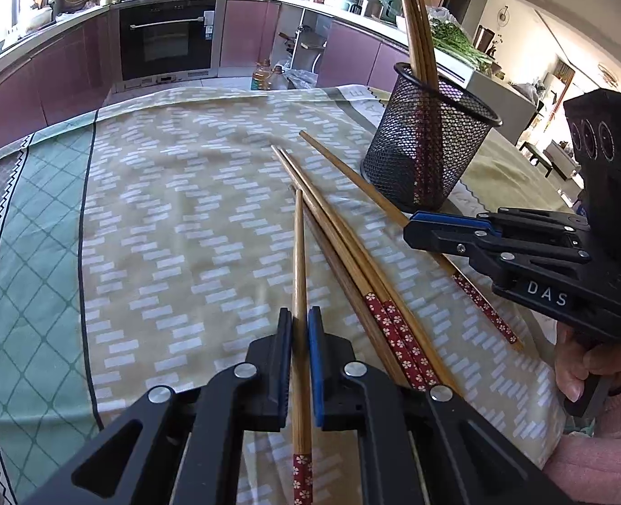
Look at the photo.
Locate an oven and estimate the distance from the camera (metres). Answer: 169,38, 1.45 meters
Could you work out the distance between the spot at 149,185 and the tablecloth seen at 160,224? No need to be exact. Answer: 0.04 meters
